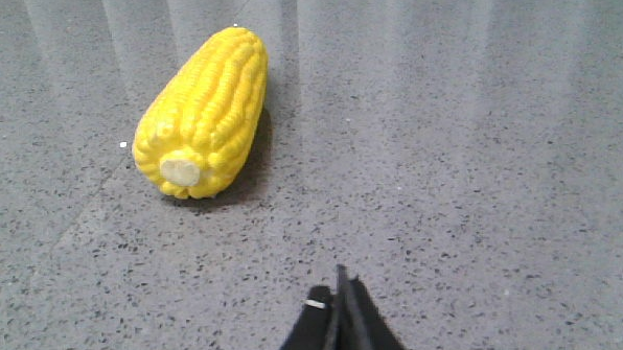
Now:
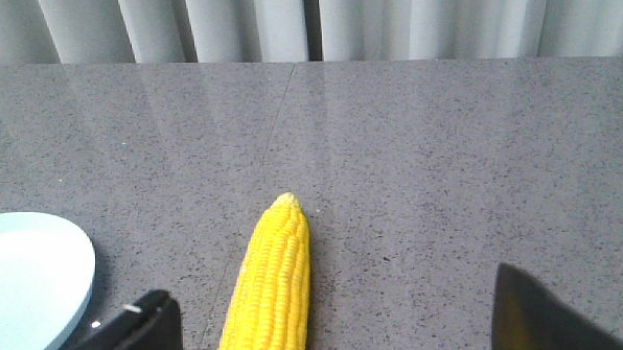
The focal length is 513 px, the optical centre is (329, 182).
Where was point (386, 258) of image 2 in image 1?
[354, 97]
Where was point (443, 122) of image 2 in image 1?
[420, 15]
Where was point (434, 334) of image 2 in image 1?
[407, 147]
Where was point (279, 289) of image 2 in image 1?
[226, 70]
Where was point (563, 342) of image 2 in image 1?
on the gripper
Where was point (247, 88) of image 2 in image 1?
out of view
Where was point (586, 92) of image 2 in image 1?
[568, 1]
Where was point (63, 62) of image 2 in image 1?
out of view
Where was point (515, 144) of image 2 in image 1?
[497, 29]
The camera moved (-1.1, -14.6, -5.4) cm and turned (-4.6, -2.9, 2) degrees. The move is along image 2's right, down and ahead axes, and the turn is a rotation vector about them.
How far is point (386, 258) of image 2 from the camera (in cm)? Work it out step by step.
In image 1: (354, 97)
Lens distortion: small
Corrected for the turn = (354, 97) rotated by (4.6, 2.9, -2) degrees = (377, 52)
Shift in y = 52 - 258 = -206 px
Pixels from centre = 52 - 182 = -130 px
Depth = (focal length × move down - pixels from centre × move ahead) / shift = (513 × (-14.6) - (-130) × (-5.4)) / (-206) = (-7489.8 - 702) / (-206) = -8191.8 / (-206) = 39.8 cm
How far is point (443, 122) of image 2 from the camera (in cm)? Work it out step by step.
In image 1: (420, 15)
Lens distortion: small
Corrected for the turn = (420, 15) rotated by (4.6, 2.9, -2) degrees = (443, -38)
Shift in y = -38 - 122 = -160 px
Pixels from centre = -38 - 182 = -220 px
Depth = (focal length × move down - pixels from centre × move ahead) / shift = (513 × (-14.6) - (-220) × (-5.4)) / (-160) = (-7489.8 - 1188) / (-160) = -8677.8 / (-160) = 54.2 cm
